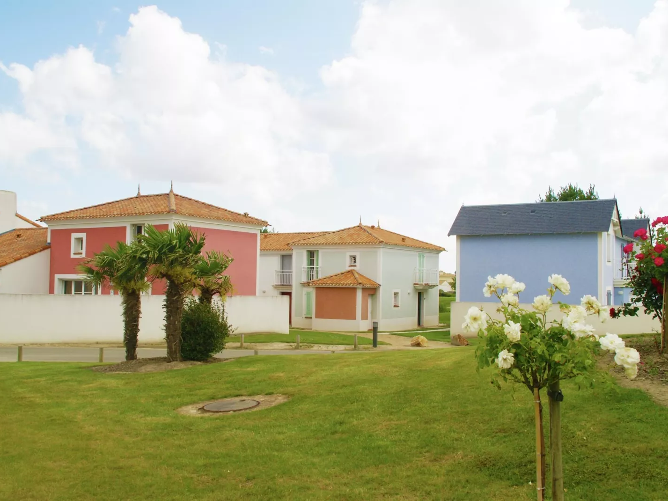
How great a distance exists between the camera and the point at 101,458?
8.80 meters

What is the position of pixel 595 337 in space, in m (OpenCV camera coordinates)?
(2.19, 0.73, 5.31)

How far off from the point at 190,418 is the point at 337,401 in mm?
2592

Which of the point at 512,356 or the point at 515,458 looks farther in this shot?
the point at 515,458

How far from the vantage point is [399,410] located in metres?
9.88

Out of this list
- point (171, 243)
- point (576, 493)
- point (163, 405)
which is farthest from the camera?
point (171, 243)

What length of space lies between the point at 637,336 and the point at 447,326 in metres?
36.5

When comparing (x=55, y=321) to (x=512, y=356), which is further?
(x=55, y=321)

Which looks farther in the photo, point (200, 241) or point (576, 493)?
point (200, 241)

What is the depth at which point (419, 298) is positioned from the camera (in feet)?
160

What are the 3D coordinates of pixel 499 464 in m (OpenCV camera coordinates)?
(1.89, 2.44, 7.20)

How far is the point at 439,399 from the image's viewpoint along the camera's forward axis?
32.9 feet

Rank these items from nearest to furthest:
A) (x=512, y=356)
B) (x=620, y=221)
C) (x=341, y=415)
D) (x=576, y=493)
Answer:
1. (x=512, y=356)
2. (x=576, y=493)
3. (x=341, y=415)
4. (x=620, y=221)

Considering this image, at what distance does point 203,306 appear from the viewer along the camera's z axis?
18.6 m

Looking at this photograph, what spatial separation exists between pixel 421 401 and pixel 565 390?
224cm

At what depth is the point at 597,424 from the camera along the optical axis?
25.3ft

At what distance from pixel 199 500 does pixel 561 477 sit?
3.89 metres

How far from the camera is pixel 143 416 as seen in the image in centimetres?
1126

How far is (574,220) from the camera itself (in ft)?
116

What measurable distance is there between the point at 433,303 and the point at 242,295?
63.8 ft

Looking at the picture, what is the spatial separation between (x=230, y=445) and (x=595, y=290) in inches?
1176

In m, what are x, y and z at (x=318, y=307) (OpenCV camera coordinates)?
(-1.11, 3.94, 43.42)

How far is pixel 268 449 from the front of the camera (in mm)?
8678
